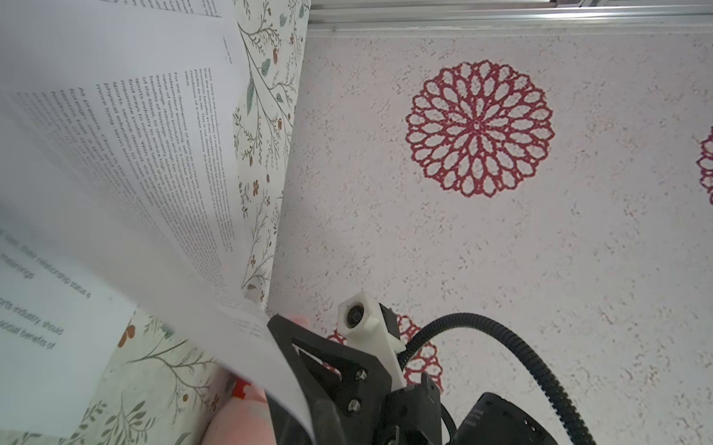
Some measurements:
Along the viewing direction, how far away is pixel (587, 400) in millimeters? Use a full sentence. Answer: Pixel (587, 400) appears at a camera distance of 434 mm.
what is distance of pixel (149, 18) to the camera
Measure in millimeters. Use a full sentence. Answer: In camera coordinates, pixel (149, 18) has a depth of 174 mm.
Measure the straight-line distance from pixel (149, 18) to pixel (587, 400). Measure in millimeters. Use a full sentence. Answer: distance from pixel (149, 18) to pixel (587, 400) is roughly 566 mm
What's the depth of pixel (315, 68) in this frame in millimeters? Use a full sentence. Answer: Pixel (315, 68) appears at a camera distance of 558 mm.
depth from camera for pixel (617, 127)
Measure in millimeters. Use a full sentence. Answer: The photo places pixel (617, 127) at a depth of 506 mm.
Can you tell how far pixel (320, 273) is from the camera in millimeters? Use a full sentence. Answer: Pixel (320, 273) is at a depth of 481 mm.
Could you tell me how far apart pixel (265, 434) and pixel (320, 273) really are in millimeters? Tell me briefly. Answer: Straight-line distance, pixel (265, 434) to pixel (320, 273): 243 mm.
